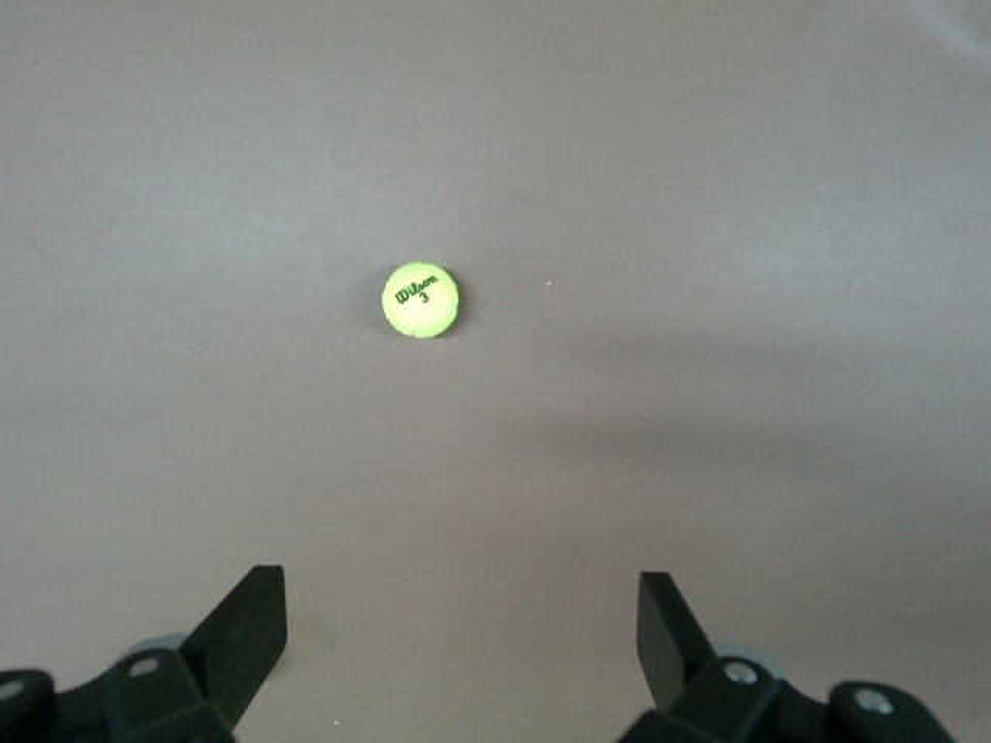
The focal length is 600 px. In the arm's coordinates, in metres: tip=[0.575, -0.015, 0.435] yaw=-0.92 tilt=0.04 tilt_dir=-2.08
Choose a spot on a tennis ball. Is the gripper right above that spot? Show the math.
Tennis ball: pixel (420, 302)
Going straight down, the gripper lands at: (482, 385)
Error right in the image ≈ -0.052 m
Error up in the image ≈ 0.082 m
Image right, in the arm's axes = (cos(yaw), sin(yaw)) = (cos(-0.92), sin(-0.92)) = (0.606, -0.796)
Image up, in the arm's axes = (-sin(yaw), cos(yaw)) = (0.796, 0.606)
Move = error right × image right + error up × image up = -0.052 × (0.606, -0.796) + 0.082 × (0.796, 0.606) = (0.034, 0.091) m
New position = tip + move = (0.575, -0.015) + (0.034, 0.091) = (0.609, 0.076) m
Distance to move = √(0.034² + 0.091²) = 0.097 m
Lined up (within 0.02 m)? 0.097 ≥ 0.02, so no
